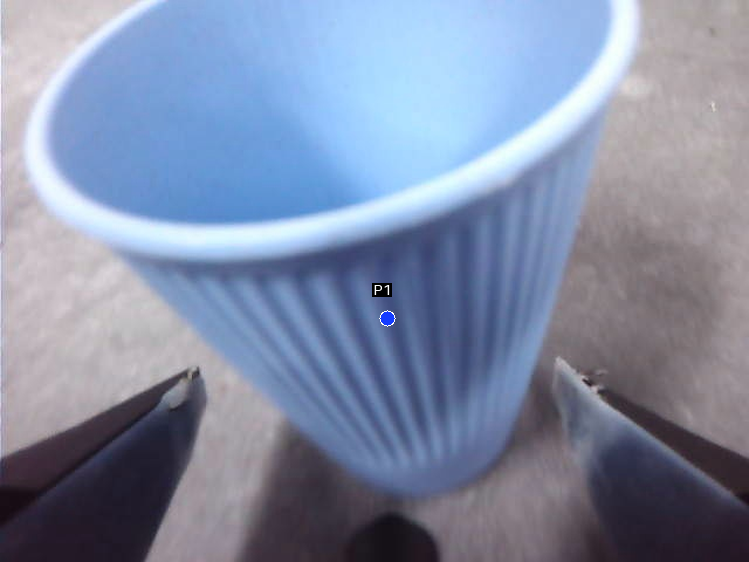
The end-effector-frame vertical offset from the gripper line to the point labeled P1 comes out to 2 inches up.
